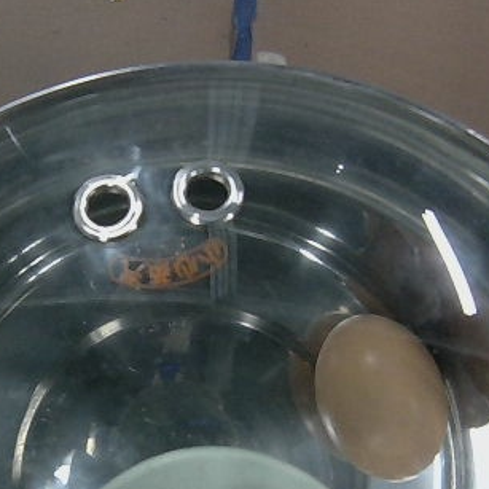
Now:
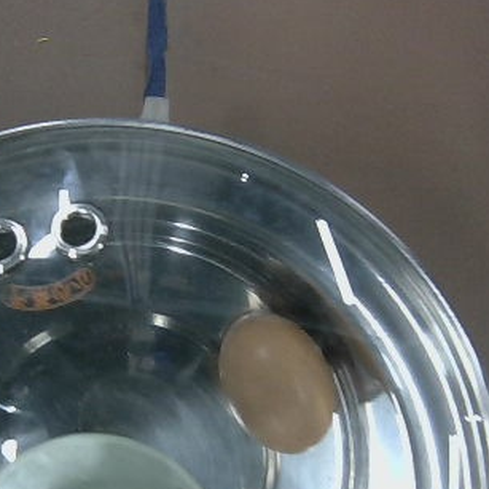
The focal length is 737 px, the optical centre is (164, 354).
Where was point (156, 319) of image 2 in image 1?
[243, 318]
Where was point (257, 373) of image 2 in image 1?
[364, 385]
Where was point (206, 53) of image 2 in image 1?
[298, 26]
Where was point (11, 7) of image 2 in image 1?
out of view
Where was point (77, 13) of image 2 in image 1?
out of view
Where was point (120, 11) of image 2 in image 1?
out of view
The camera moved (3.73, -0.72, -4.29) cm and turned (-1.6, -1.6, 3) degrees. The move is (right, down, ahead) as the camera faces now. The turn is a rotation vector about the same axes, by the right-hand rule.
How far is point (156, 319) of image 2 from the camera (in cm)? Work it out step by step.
Same point in image 1: (243, 318)
Lens distortion: small
Without the rotation = (243, 318) rotated by (1.6, 1.6, -3) degrees = (261, 293)
Shift in x = 261 - 156 = 105 px
Pixels from centre = 261 - 164 = 97 px
Depth = (focal length × move right - pixels from centre × move ahead) / shift = (737 × 3.73 - 97 × (-4.29)) / 105 = (2749.01 - (-416.13)) / 105 = 3165.14 / 105 = 30.1 cm
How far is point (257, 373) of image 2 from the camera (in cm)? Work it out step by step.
Same point in image 1: (364, 385)
Lens distortion: small
Without the rotation = (364, 385) rotated by (1.6, 1.6, -3) degrees = (387, 353)
Shift in x = 387 - 257 = 130 px
Pixels from centre = 387 - 164 = 223 px
Depth = (focal length × move right - pixels from centre × move ahead) / shift = (737 × 3.73 - 223 × (-4.29)) / 130 = (2749.01 - (-956.67)) / 130 = 3705.68 / 130 = 28.5 cm
